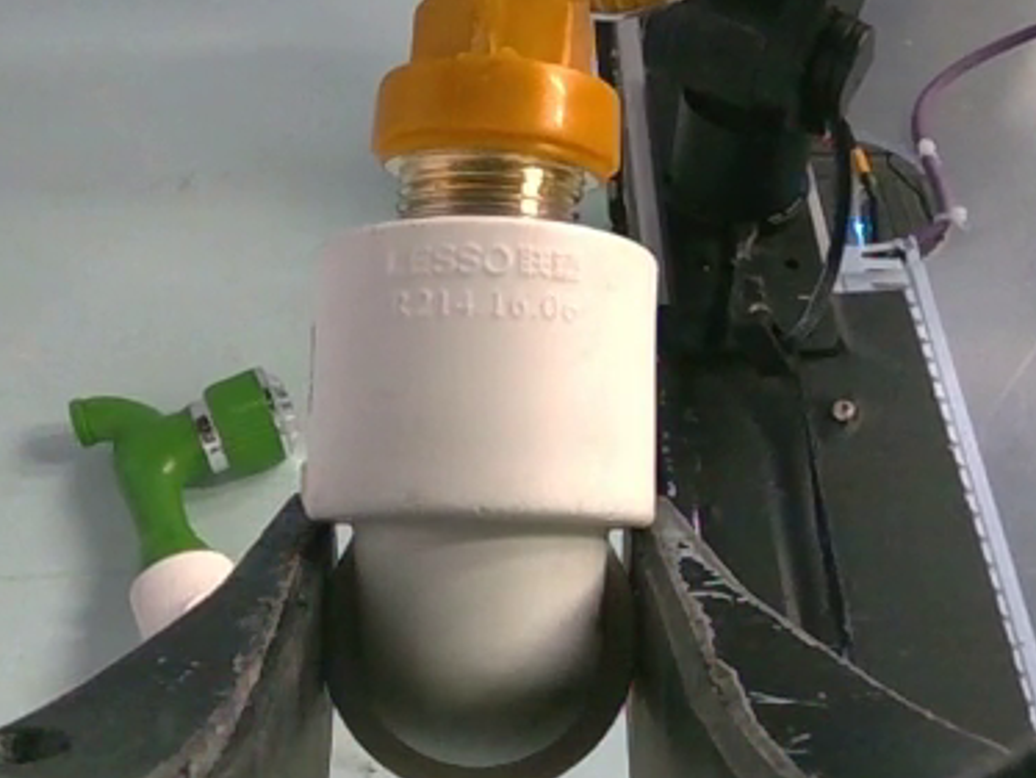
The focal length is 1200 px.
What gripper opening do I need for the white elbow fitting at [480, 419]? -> Around 1.4 inches across.
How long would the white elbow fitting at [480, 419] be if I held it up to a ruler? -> About 2.1 inches, I think.
